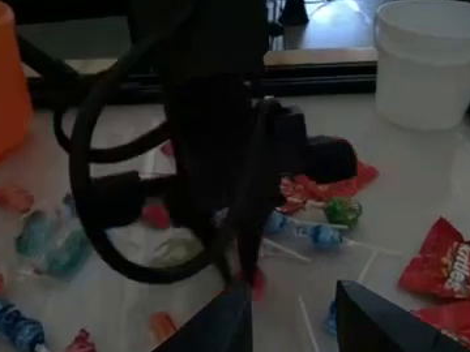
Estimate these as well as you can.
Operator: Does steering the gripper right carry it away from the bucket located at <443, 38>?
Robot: Nope
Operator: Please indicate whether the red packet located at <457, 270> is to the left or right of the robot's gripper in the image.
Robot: Right
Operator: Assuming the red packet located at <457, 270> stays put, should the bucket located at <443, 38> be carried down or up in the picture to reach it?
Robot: Down
